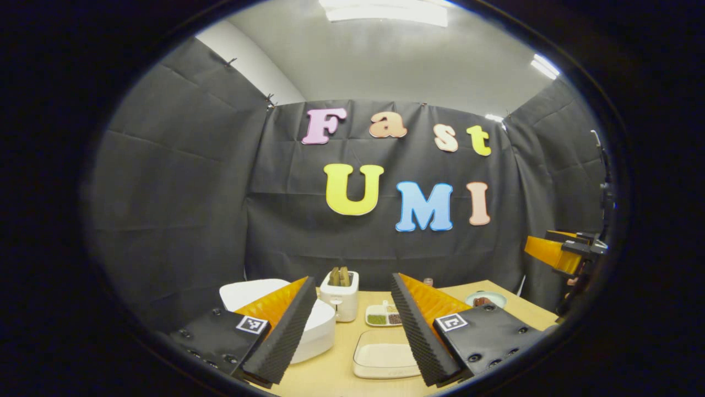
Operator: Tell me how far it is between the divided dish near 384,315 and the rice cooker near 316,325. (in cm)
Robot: about 39.7 cm
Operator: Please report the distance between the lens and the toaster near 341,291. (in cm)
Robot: about 53.8 cm
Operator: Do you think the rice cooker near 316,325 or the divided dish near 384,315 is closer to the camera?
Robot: the rice cooker
